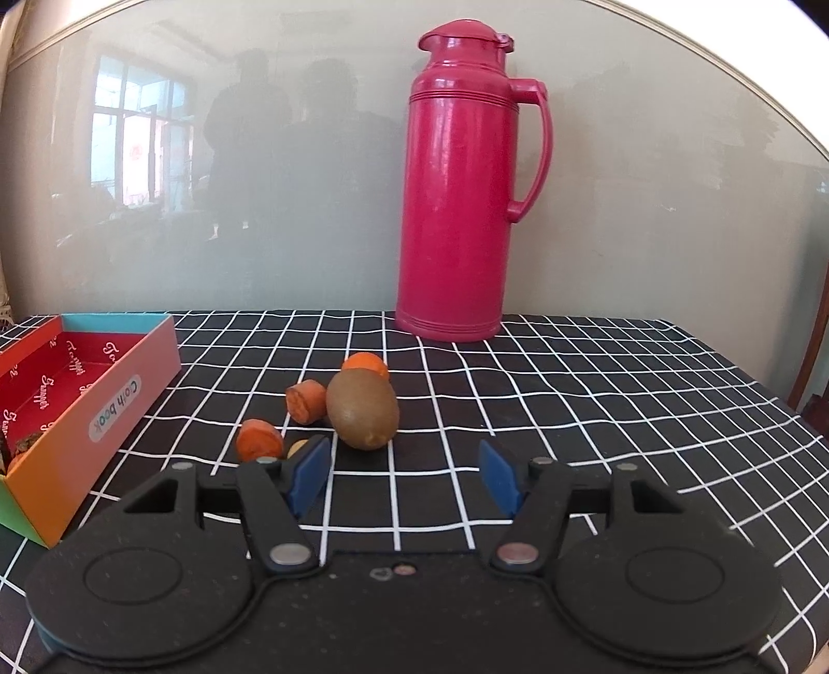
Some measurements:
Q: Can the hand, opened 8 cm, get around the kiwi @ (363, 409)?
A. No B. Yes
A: B
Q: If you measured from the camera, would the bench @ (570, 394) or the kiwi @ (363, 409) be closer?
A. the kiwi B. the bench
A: A
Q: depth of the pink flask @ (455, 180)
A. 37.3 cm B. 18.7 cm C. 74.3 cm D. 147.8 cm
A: A
